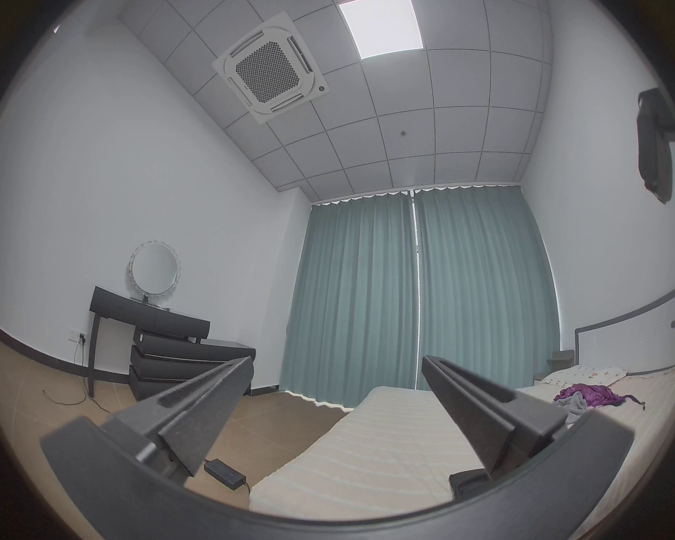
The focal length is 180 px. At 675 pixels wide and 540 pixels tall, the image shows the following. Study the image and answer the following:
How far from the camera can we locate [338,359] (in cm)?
202.0

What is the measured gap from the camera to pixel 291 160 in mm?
2261

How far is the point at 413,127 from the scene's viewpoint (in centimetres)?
160.9

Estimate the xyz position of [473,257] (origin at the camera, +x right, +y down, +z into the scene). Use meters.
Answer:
(1.567, -0.143, 1.835)

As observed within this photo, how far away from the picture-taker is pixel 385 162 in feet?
7.047

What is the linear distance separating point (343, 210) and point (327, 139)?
43.96 inches

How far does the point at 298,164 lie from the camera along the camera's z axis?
91.74 inches

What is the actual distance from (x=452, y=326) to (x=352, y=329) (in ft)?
3.602

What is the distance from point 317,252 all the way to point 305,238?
383 millimetres

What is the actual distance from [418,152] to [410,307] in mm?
1836

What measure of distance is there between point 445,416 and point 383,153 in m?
2.561

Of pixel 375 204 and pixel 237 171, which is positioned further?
pixel 375 204

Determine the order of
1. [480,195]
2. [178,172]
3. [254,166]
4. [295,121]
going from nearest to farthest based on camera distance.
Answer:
[178,172], [295,121], [480,195], [254,166]

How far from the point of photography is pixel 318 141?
6.421ft

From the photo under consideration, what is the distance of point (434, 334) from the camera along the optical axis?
1.738m

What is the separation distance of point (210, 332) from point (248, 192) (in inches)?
72.12

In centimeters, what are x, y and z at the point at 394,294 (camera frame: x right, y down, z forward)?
(64.4, 27.9, 205.8)

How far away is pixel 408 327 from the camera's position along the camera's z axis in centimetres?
186.6

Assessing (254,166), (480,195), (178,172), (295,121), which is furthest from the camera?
(254,166)

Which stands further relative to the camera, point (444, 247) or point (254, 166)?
point (254, 166)

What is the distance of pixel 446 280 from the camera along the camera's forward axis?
1.873m

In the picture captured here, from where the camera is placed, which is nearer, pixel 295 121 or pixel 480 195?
pixel 295 121

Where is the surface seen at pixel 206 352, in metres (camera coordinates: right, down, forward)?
(-1.173, 0.739, 1.364)
